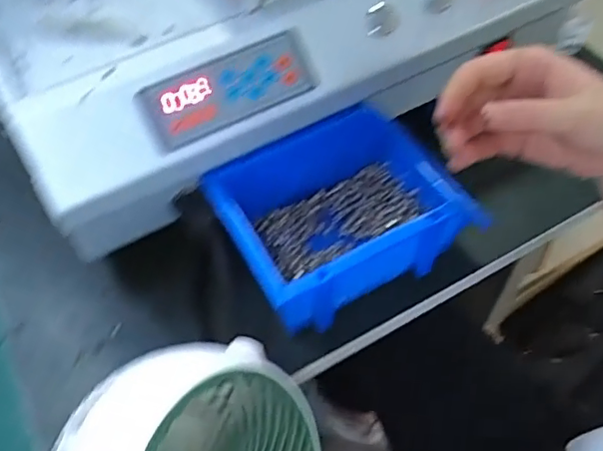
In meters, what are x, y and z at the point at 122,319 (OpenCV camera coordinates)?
(-0.135, 0.071, 0.439)

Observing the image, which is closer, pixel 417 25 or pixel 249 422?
pixel 249 422

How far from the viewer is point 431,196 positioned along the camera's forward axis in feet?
1.526

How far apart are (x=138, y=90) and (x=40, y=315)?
20.0 centimetres

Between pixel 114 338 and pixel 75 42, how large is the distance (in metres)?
0.212

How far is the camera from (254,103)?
0.390 metres

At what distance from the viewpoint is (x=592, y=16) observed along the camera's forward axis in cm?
54.7

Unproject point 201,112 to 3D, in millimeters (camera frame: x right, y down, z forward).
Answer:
(-65, -74, 381)

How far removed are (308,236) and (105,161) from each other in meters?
0.172

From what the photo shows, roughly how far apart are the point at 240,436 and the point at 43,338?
225 mm

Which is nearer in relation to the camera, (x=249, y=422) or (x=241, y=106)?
(x=249, y=422)

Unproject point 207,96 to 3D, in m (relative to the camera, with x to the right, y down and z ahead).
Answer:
(-0.062, -0.084, 0.381)

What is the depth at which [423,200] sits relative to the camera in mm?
468

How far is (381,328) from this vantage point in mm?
434

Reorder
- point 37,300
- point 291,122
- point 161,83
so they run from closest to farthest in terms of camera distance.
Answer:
point 161,83 < point 291,122 < point 37,300

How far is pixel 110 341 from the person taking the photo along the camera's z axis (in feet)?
1.426

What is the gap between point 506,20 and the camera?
1.510 ft

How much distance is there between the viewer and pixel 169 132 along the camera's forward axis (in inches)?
14.81

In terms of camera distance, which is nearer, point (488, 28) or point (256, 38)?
point (256, 38)

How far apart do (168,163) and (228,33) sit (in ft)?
0.321

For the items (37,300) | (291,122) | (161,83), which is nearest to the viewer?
(161,83)

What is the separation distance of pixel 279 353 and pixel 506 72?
0.248m

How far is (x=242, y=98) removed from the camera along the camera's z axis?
38.8 centimetres
